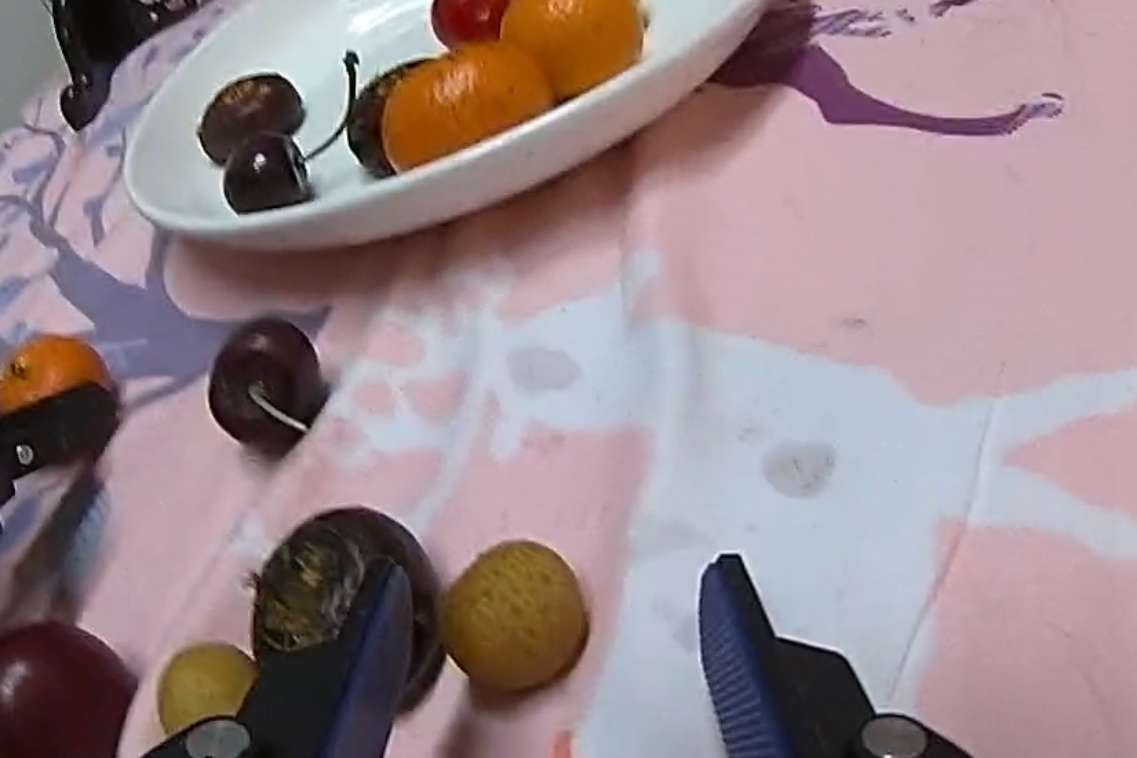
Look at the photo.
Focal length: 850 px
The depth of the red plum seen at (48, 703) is 14.3 cm.
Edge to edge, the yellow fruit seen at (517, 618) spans 2.6 cm.
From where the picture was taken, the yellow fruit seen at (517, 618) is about 13.4 cm away.
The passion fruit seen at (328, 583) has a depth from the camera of 14.5 cm.
